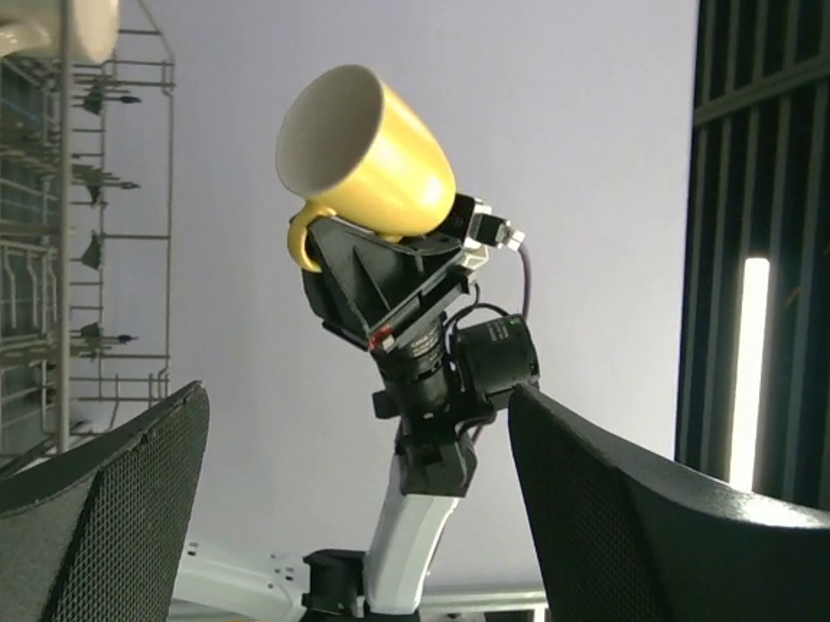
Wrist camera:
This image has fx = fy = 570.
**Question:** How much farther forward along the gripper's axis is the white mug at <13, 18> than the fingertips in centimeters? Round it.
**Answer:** In the pointing direction, the distance still to close between the jaws and the white mug at <13, 18> is 31 cm.

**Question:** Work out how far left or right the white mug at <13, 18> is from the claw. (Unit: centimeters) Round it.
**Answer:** Relative to the jaws, the side-to-side position of the white mug at <13, 18> is 23 cm to the left.

